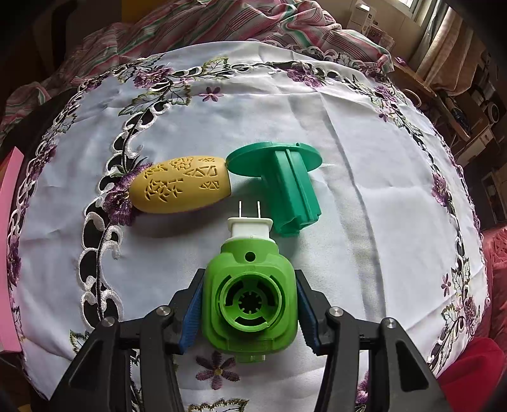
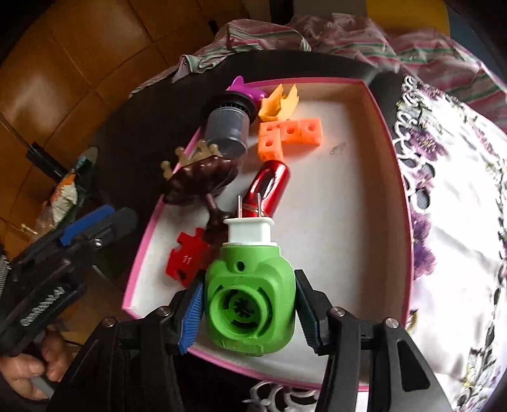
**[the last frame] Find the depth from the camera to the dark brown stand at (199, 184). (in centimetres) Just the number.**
13.0

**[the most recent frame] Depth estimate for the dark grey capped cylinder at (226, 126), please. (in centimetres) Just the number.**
16.2

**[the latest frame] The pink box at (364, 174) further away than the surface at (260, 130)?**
No

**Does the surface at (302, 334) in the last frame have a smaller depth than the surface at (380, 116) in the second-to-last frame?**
Yes

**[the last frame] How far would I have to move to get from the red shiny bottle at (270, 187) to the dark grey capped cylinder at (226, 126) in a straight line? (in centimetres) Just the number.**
7.4

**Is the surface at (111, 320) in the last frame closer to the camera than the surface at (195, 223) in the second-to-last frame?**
Yes

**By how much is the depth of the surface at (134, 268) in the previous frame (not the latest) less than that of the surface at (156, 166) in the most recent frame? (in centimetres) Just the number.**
12.7

